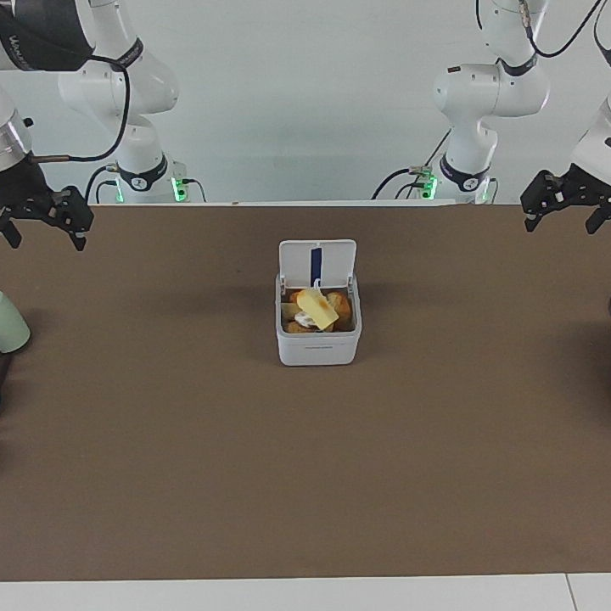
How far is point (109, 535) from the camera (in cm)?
80.8
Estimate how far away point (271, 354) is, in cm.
100.0
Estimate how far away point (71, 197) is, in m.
0.65
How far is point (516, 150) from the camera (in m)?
1.93
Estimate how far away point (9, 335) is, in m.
0.96
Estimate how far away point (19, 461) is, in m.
0.87
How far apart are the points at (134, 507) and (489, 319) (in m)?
0.74
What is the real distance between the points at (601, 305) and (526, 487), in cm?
45.2
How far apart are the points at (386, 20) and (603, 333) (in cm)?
107.5
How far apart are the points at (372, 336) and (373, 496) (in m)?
0.31
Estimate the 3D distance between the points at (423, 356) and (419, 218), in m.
0.38
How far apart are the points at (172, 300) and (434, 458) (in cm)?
59.2
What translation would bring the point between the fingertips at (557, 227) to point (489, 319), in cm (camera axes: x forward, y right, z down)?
29.1, 0.1, 14.3
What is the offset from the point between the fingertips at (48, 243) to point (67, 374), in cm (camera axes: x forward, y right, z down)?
23.4, -8.1, 21.6
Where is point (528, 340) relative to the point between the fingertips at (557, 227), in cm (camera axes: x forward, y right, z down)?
26.4, 6.9, 18.4
